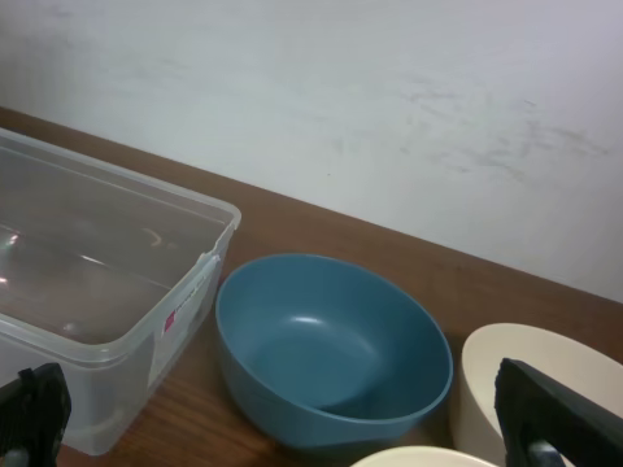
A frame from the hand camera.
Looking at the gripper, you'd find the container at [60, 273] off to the left in this shot.
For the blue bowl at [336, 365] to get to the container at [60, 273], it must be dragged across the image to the left.
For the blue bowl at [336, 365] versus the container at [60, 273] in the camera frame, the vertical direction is down.
